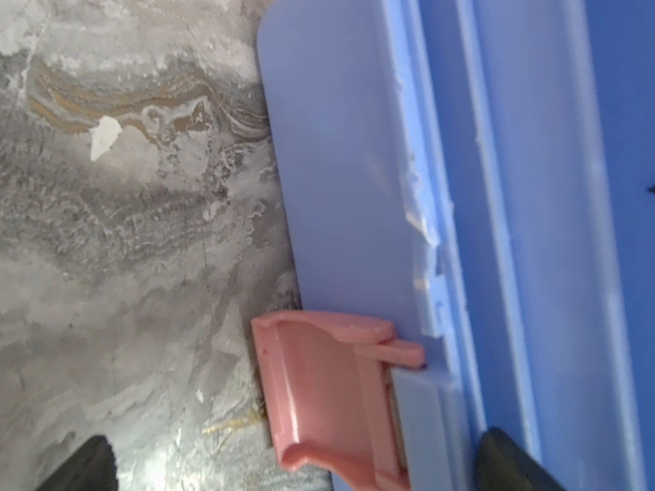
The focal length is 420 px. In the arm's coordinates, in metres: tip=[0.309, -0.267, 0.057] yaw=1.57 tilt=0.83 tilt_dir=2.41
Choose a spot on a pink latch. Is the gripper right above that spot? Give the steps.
Pink latch: pixel (323, 414)
Where the gripper would land: (198, 403)
Gap right in the picture ≈ 0.031 m
Gap up in the picture ≈ -0.004 m
Picture right, in the arm's axes = (cos(yaw), sin(yaw)) = (cos(1.57), sin(1.57)) = (0.001, 1.000)
Picture up, in the arm's axes = (-sin(yaw), cos(yaw)) = (-1.000, 0.001)
Move = gap right * picture right + gap up * picture up = 0.031 * (0.001, 1.000) + (-0.004) * (-1.000, 0.001) = (0.004, 0.031) m
Target = tip + move = (0.309, -0.267) + (0.004, 0.031) = (0.313, -0.236) m
Distance to move = sqrt(0.004^2 + 0.031^2) = 0.031 m
Lined up (within 0.02 m)? 0.031 >= 0.02, so no
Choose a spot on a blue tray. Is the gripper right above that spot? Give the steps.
Blue tray: pixel (582, 89)
Where the gripper would land: (198, 403)
Gap right in the picture ≈ 0.029 m
Gap up in the picture ≈ 0.070 m
Picture right, in the arm's axes = (cos(yaw), sin(yaw)) = (cos(1.57), sin(1.57)) = (0.001, 1.000)
Picture up, in the arm's axes = (-sin(yaw), cos(yaw)) = (-1.000, 0.001)
Move = gap right * picture right + gap up * picture up = 0.029 * (0.001, 1.000) + 0.070 * (-1.000, 0.001) = (-0.070, 0.029) m
Target = tip + move = (0.309, -0.267) + (-0.070, 0.029) = (0.239, -0.238) m
Distance to move = sqrt((-0.070)^2 + 0.029^2) = 0.076 m
Lined up (within 0.02 m)? 0.076 >= 0.02, so no
